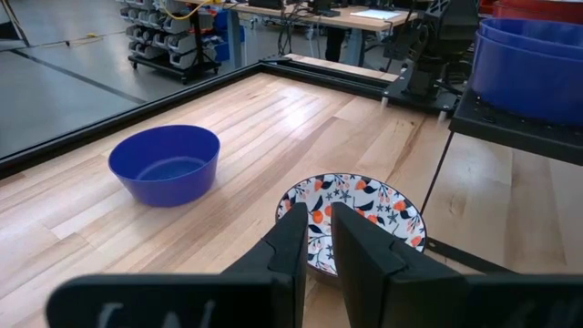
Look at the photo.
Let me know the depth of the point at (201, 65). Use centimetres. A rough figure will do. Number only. 312
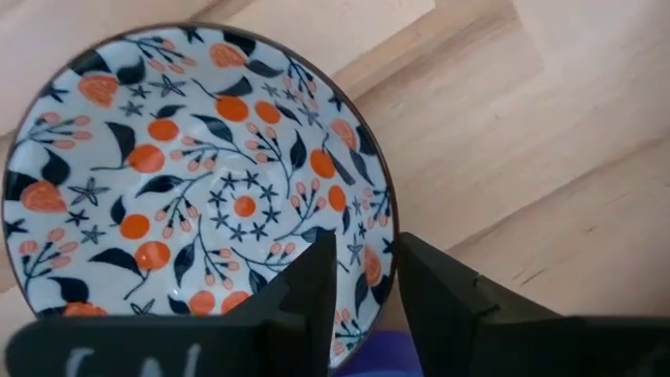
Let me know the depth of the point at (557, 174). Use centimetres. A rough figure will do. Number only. 14
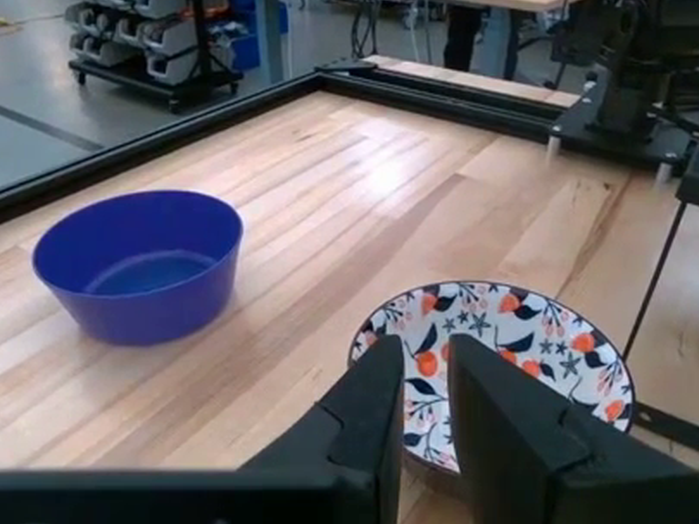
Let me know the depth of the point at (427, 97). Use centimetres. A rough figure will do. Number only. 65
